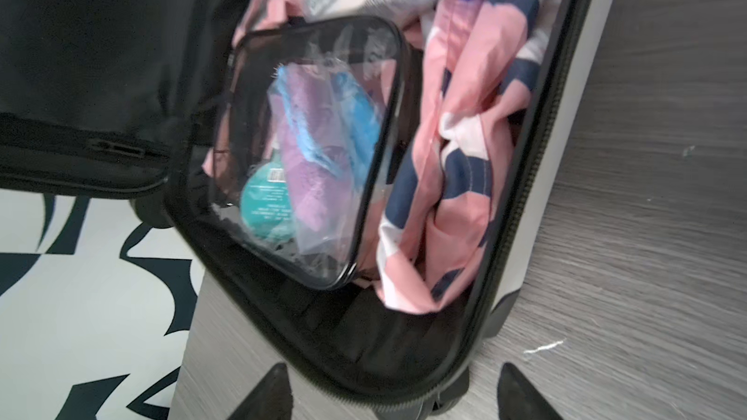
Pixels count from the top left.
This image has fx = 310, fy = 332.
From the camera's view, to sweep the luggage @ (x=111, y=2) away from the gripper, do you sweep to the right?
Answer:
no
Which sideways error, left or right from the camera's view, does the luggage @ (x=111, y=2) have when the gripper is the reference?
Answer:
left
